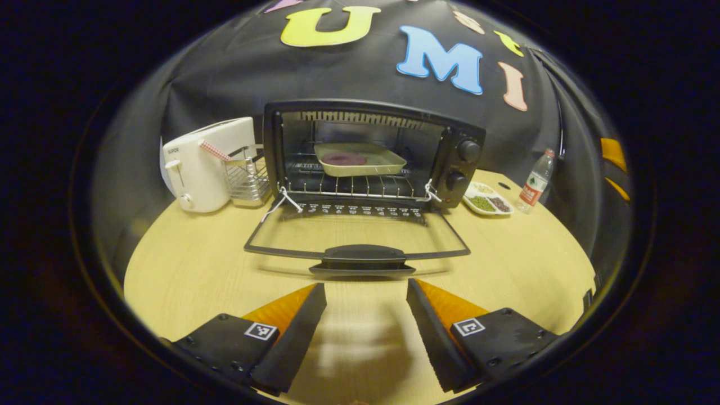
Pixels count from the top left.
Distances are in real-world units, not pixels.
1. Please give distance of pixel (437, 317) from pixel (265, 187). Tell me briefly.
Best guess: 0.361 m.
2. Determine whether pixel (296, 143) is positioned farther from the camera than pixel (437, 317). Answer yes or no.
yes
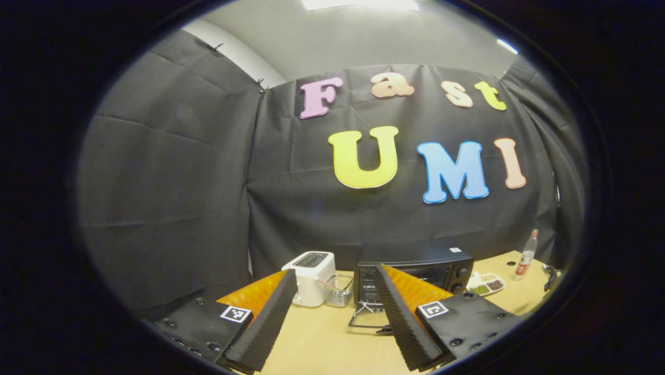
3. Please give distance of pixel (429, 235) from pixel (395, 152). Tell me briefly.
Best guess: 0.469 m.
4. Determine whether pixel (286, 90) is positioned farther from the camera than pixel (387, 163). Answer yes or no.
yes
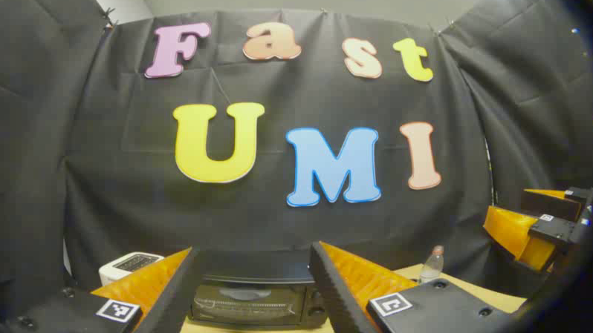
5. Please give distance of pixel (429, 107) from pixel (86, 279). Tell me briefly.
Best guess: 1.818 m.
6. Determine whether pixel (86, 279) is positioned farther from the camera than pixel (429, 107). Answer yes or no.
no
